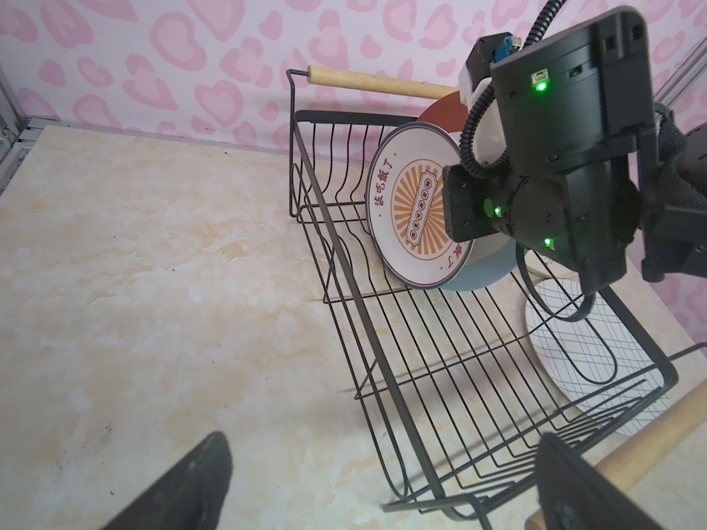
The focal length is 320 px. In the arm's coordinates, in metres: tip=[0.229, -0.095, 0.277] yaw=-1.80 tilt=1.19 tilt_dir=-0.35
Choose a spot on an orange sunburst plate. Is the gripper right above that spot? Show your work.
Orange sunburst plate: at (404, 205)
Spot straight below the gripper: (289, 527)
Error right in the image: about 0.091 m
Error up in the image: about 0.331 m
Image right, in the arm's axes = (cos(yaw), sin(yaw)) = (cos(-1.80), sin(-1.80)) = (-0.227, -0.974)
Image up, in the arm's axes = (-sin(yaw), cos(yaw)) = (0.974, -0.227)
Move = error right * image right + error up * image up = 0.091 * (-0.227, -0.974) + 0.331 * (0.974, -0.227) = (0.302, -0.164) m
Goal = tip + move = (0.229, -0.095) + (0.302, -0.164) = (0.531, -0.259) m
Length of the move = sqrt(0.302^2 + (-0.164)^2) = 0.344 m
Lined up (within 0.02 m)? 0.344 >= 0.02, so no
